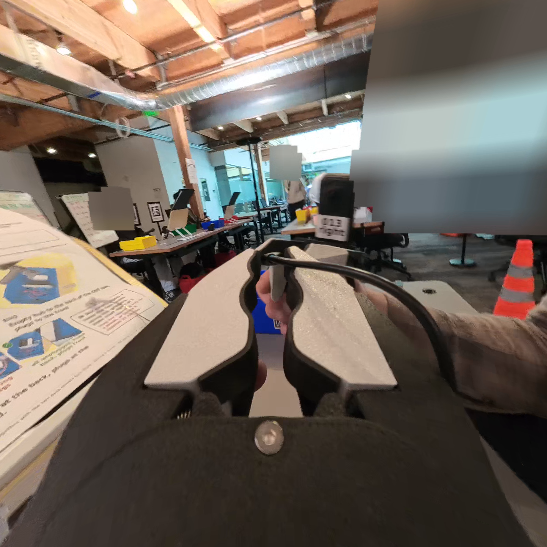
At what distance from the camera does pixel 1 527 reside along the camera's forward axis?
0.19m

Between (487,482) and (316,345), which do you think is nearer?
(487,482)

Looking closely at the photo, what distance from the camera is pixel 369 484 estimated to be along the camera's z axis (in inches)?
1.71

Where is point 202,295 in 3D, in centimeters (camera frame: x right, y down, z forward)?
(-2.7, 0.9, 9.2)

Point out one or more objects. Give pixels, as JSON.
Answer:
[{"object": "black usb cable", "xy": [372, 276]}]

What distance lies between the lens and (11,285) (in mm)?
263

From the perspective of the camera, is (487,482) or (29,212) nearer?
(487,482)

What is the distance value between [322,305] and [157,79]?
204.99 inches

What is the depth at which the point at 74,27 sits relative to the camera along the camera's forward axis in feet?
8.61

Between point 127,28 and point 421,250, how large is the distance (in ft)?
16.76

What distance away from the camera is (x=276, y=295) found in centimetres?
21.2

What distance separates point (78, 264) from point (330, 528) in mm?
416

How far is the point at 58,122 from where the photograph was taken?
4.71m

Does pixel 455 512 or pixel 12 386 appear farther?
pixel 12 386

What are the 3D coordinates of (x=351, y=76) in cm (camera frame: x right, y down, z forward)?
(116.8, -294.6, 358.3)

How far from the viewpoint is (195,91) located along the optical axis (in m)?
3.62

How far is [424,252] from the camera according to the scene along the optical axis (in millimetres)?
3427

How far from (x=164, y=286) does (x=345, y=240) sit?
2902 mm
